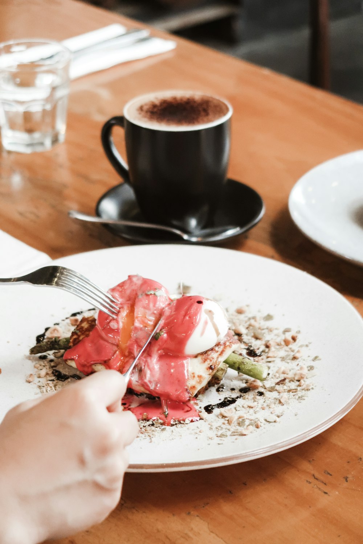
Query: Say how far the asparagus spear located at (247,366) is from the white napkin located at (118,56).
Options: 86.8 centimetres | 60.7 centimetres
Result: 60.7 centimetres
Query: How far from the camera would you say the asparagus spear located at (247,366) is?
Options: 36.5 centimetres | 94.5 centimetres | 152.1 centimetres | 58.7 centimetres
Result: 58.7 centimetres
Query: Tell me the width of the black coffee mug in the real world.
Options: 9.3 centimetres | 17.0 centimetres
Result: 9.3 centimetres
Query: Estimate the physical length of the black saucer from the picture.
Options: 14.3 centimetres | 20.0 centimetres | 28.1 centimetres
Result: 14.3 centimetres
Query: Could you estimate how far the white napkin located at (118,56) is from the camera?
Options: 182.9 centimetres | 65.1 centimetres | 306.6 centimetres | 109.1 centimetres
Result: 109.1 centimetres
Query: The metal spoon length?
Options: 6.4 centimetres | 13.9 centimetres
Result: 13.9 centimetres
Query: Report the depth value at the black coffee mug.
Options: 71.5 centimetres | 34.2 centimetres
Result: 71.5 centimetres
